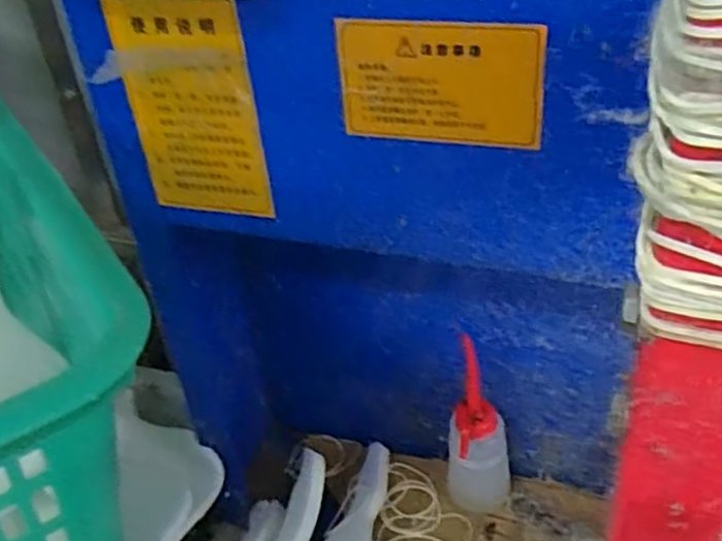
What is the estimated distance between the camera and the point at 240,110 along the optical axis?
1.266 ft

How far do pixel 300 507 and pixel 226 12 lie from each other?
38.9 centimetres

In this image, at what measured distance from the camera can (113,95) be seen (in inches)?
16.06

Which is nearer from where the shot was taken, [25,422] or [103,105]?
[25,422]

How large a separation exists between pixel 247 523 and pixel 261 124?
1.231ft

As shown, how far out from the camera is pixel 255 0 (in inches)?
13.68

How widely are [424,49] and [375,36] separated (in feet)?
0.081

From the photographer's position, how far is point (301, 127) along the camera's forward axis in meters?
0.380

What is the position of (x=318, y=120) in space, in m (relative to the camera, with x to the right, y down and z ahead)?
(-0.022, -0.079, 0.373)

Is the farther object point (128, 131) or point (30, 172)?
point (128, 131)

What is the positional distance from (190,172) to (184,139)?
0.067 feet

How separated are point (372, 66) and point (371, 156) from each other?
0.162ft

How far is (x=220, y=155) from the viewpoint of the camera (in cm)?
41.1

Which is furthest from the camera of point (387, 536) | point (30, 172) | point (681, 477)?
point (387, 536)

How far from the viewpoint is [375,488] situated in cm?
61.2

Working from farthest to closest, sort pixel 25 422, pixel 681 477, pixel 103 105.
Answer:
pixel 103 105, pixel 25 422, pixel 681 477

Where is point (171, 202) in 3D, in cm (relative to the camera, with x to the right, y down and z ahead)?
(-11.4, -4.2, 44.0)

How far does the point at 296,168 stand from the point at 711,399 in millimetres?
276

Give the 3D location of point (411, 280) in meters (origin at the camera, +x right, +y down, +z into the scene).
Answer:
(0.045, 0.008, 0.628)

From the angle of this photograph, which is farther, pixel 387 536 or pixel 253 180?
pixel 387 536

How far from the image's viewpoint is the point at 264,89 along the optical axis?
14.79 inches

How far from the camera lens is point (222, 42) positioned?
0.367m

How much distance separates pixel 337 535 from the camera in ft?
1.912
